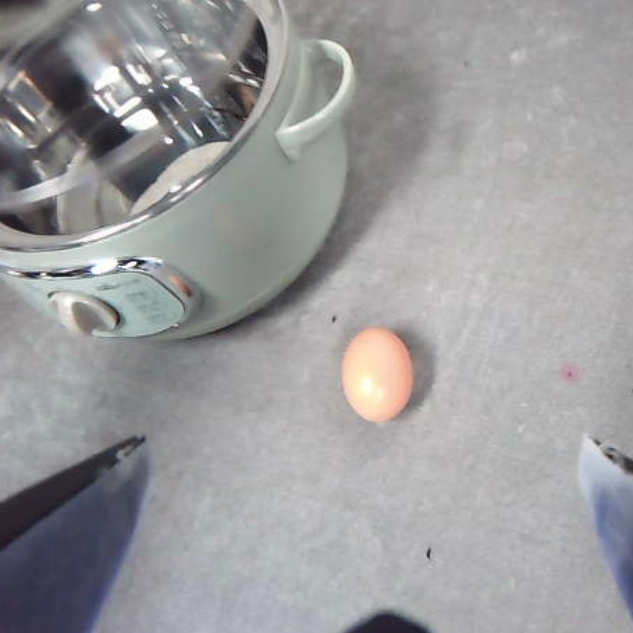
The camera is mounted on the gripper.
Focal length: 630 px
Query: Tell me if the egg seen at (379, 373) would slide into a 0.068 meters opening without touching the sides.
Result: Yep.
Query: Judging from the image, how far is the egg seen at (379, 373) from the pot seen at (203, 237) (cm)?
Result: ~12.6 centimeters.
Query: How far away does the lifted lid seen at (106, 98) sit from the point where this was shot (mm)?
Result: ~454 millimeters.
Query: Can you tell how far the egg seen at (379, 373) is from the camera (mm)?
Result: ~367 millimeters.
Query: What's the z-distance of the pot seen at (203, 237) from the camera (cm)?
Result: ~35.1 centimeters.
